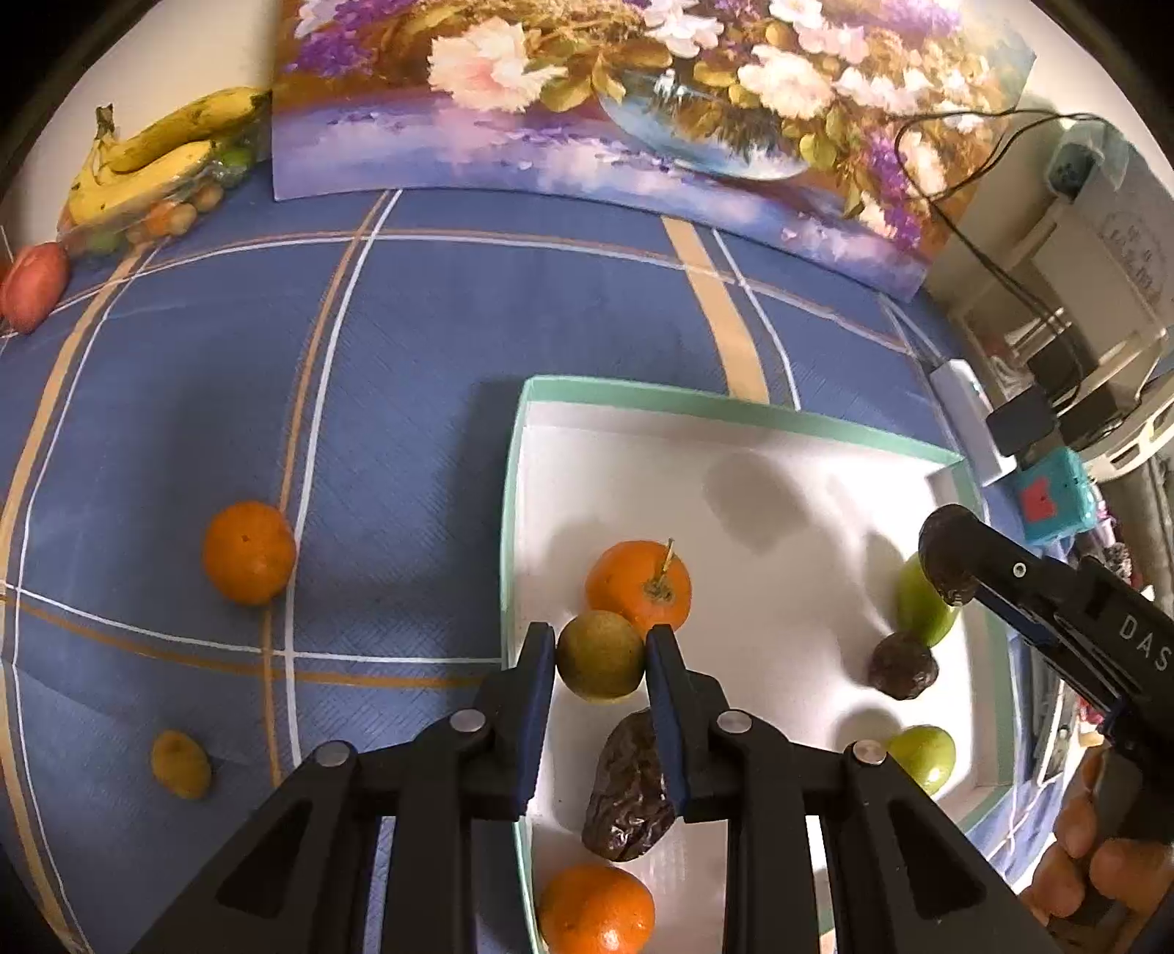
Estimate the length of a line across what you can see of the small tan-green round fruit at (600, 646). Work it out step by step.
True size ~ 2.4 cm
Edge pixels: (600, 610), (600, 701)
Size in the image = 701 - 610 = 91 px
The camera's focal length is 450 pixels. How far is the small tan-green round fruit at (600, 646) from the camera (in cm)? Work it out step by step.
Distance = focal length * true size / size in the image = 450 * 2.4 / 91 = 11.9 cm
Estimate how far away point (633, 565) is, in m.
0.14
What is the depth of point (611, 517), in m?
0.17
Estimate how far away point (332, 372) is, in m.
0.17
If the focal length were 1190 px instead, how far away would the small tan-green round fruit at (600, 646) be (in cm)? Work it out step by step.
Distance = focal length * true size / size in the image = 1190 * 2.4 / 91 = 31.4 cm
